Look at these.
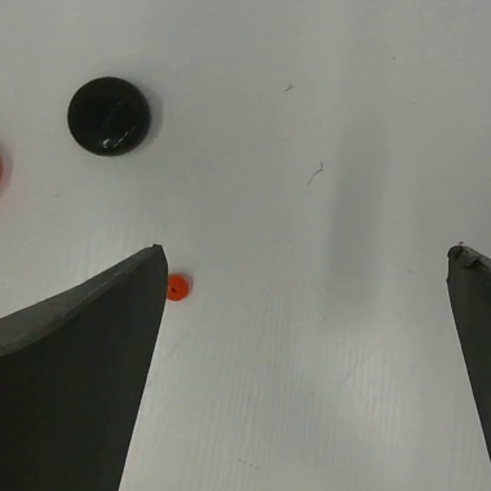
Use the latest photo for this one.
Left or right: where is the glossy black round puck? left
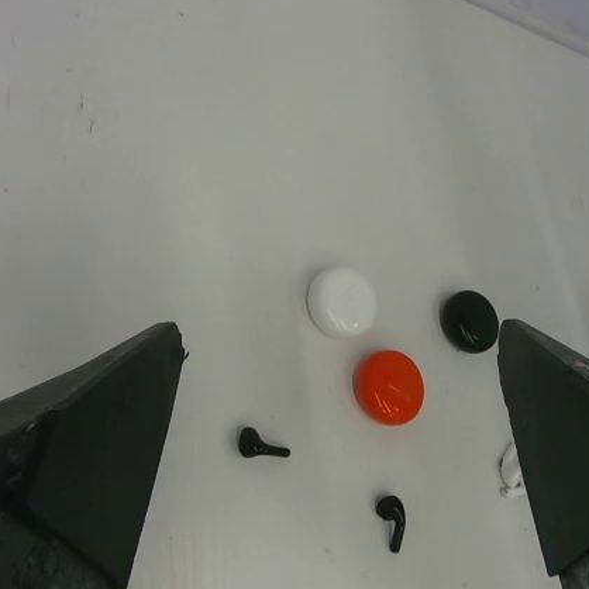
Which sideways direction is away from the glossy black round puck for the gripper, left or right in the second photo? left
